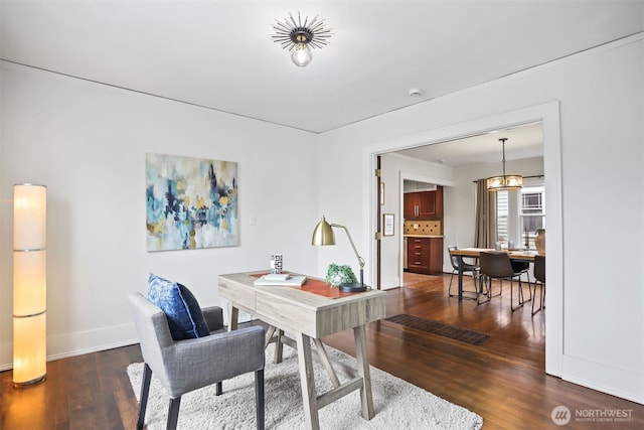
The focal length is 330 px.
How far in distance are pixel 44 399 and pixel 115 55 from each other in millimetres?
2554

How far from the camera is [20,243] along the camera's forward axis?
2480 mm

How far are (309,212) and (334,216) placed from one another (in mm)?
377

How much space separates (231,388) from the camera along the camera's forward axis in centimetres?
237

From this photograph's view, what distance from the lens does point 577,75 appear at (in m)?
2.56

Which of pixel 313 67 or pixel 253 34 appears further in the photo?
pixel 313 67

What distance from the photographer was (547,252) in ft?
8.84

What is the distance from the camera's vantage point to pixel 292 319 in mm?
1920

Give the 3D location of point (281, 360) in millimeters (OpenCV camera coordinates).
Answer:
(-345, 1226, 2824)

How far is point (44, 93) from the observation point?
9.57 ft

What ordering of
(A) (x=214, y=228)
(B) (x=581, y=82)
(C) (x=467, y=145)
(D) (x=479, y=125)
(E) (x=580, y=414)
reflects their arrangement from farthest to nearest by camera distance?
(C) (x=467, y=145), (A) (x=214, y=228), (D) (x=479, y=125), (B) (x=581, y=82), (E) (x=580, y=414)

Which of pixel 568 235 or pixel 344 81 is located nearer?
pixel 568 235

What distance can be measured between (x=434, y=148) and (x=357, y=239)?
8.41 feet

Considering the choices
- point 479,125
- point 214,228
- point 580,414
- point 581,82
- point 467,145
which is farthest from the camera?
point 467,145

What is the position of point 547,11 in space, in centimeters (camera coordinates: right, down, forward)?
(140, -126, 207)

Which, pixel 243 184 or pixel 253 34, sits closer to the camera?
pixel 253 34

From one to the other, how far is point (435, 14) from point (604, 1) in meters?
0.97

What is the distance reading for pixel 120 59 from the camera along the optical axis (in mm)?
2707

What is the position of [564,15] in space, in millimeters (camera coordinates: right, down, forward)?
(1530, -1259, 2109)

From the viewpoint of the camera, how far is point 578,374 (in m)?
2.51

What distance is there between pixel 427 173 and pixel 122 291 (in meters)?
5.98

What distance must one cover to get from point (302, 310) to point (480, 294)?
15.0 ft

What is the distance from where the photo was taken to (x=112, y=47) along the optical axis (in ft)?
8.27
